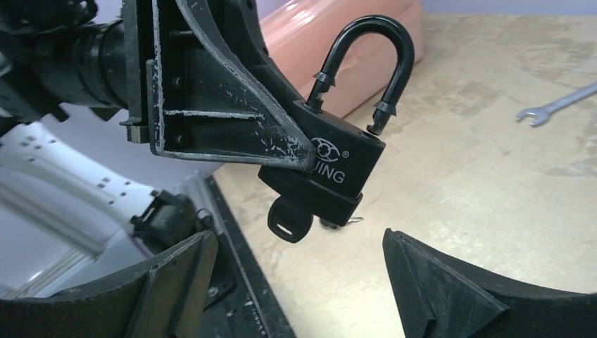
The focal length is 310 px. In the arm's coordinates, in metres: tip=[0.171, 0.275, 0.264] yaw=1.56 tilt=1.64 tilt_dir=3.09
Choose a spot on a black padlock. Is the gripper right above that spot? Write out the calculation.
Black padlock: at (319, 193)
Going straight down, the gripper lands: below the picture
Offset right in the picture ≈ 0.012 m
Offset up in the picture ≈ 0.017 m
Picture right, in the arm's axes = (cos(yaw), sin(yaw)) = (cos(1.56), sin(1.56)) = (0.011, 1.000)
Picture up, in the arm's axes = (-sin(yaw), cos(yaw)) = (-1.000, 0.011)
Move = offset right × picture right + offset up × picture up = 0.012 × (0.011, 1.000) + 0.017 × (-1.000, 0.011) = (-0.017, 0.012) m
Target = tip + move = (0.171, 0.275) + (-0.017, 0.012) = (0.154, 0.287) m
Distance to move = √((-0.017)² + 0.012²) = 0.021 m
Lined up (within 0.02 m)? 0.021 ≥ 0.02, so no
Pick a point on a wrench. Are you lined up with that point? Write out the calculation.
Wrench: at (540, 113)
Going straight down, the gripper lands: below the picture
Offset right in the picture ≈ 0.252 m
Offset up in the picture ≈ 0.279 m
Picture right, in the arm's axes = (cos(yaw), sin(yaw)) = (cos(1.56), sin(1.56)) = (0.011, 1.000)
Picture up, in the arm's axes = (-sin(yaw), cos(yaw)) = (-1.000, 0.011)
Move = offset right × picture right + offset up × picture up = 0.252 × (0.011, 1.000) + 0.279 × (-1.000, 0.011) = (-0.276, 0.255) m
Target = tip + move = (0.171, 0.275) + (-0.276, 0.255) = (-0.105, 0.530) m
Distance to move = √((-0.276)² + 0.255²) = 0.376 m
Lined up (within 0.02 m)? 0.376 ≥ 0.02, so no
